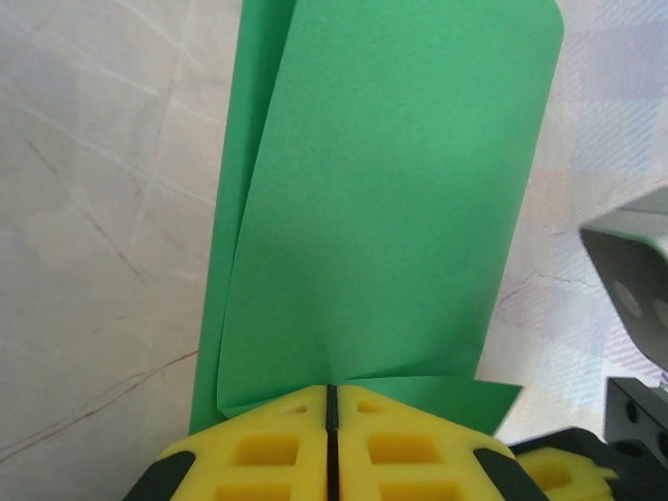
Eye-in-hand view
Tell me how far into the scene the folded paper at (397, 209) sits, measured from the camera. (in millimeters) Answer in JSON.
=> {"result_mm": 95}
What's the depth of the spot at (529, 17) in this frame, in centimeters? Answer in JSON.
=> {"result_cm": 11.4}
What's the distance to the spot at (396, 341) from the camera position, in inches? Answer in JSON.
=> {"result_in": 4.2}
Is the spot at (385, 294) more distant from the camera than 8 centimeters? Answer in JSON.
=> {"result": true}
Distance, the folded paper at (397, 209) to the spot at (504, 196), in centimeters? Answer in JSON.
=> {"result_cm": 5.1}
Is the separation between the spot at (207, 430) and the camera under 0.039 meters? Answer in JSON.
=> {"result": false}
